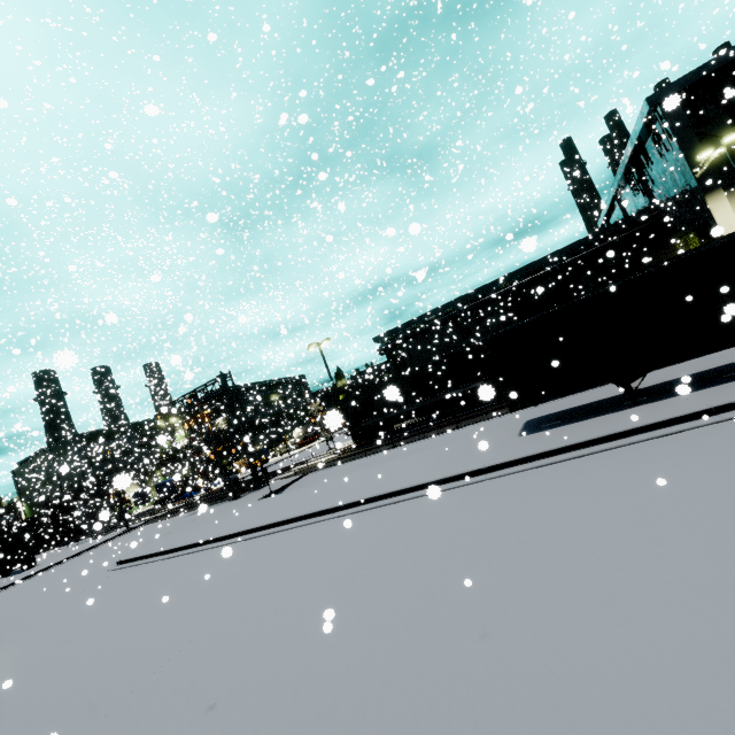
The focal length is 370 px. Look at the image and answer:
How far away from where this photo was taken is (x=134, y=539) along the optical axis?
27.1 meters

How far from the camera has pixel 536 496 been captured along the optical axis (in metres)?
7.93

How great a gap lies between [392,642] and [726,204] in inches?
1304

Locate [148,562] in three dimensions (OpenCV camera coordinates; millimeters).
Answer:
(-9832, 8748, 16516)

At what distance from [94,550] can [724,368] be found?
133ft

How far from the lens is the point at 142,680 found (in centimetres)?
650

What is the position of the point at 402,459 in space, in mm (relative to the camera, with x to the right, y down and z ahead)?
(1591, 4198, 16688)

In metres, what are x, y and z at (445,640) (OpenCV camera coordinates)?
(0.98, 3.45, 4.65)

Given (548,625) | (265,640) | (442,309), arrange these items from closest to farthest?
(548,625), (265,640), (442,309)

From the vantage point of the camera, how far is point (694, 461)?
6.89m

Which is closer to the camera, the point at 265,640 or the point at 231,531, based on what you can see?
the point at 265,640

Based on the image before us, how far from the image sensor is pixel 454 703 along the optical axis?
3.71 meters

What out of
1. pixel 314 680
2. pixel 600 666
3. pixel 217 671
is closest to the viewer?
pixel 600 666

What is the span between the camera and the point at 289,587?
8094 mm

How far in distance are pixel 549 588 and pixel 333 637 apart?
325cm

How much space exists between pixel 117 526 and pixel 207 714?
47679mm

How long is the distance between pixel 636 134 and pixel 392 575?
3703 cm

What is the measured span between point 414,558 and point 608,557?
3420mm

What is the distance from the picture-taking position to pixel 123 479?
365cm

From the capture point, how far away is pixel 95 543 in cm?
3191

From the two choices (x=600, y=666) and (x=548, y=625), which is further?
(x=548, y=625)

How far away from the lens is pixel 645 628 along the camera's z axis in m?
3.74

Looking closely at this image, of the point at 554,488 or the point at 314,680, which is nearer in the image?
the point at 314,680
